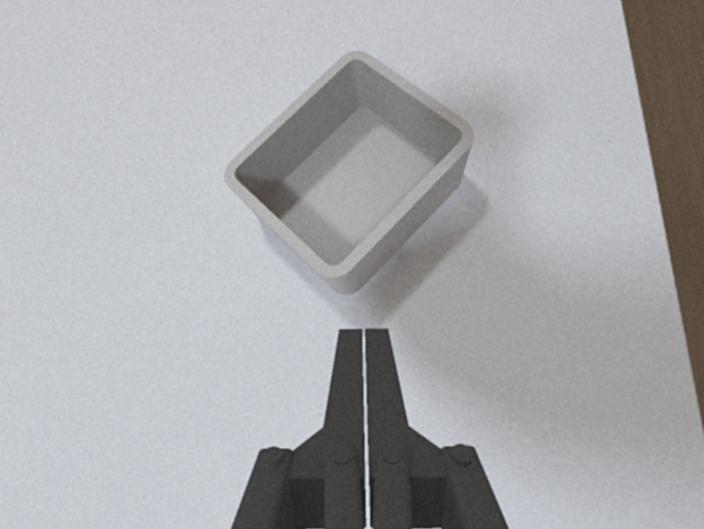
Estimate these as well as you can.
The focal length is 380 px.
point-to-point distance the tray at (x=353, y=168)–point (x=584, y=405): 0.200m.
the tray at (x=353, y=168) distance from lens: 0.266m.
distant one of point (x=109, y=255), point (x=536, y=262): Point (x=109, y=255).
range point (x=39, y=509) to point (x=536, y=262): 0.339m.
point (x=584, y=405) camera range: 0.211m.
line length point (x=486, y=370) to point (x=109, y=255): 0.267m.
